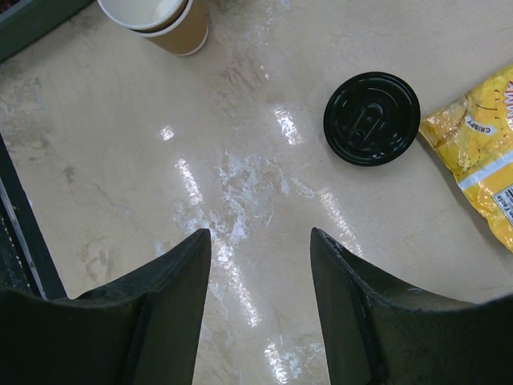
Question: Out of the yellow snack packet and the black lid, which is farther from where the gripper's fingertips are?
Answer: yellow snack packet

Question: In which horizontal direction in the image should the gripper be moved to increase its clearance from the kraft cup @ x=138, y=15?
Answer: right

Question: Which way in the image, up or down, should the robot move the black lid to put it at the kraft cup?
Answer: up

